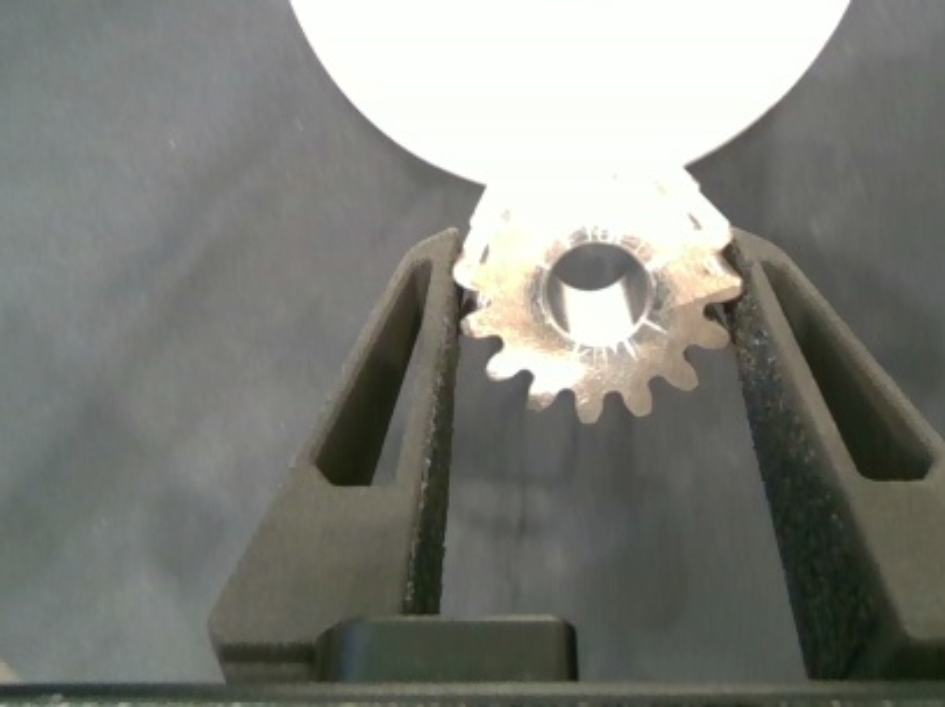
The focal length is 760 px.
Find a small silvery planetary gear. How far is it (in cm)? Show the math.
Pixel: (599, 331)
Edges: (475, 307), (738, 291)
Apparent size = √((738 − 475)² + (307 − 291)²) = 263 px
True size ≈ 3.8 cm
Depth = focal length × true size / apparent size = 760 × 3.8 / 263 = 11.0 cm
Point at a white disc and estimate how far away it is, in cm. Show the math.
Pixel: (606, 77)
Edges: (301, 25), (836, 25)
Apparent size = 836 − 301 = 535 px
True size ≈ 12.6 cm
Depth = focal length × true size / apparent size = 760 × 12.6 / 535 = 17.9 cm
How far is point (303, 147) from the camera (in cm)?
19.8
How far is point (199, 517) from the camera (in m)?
0.229
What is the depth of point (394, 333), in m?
0.099
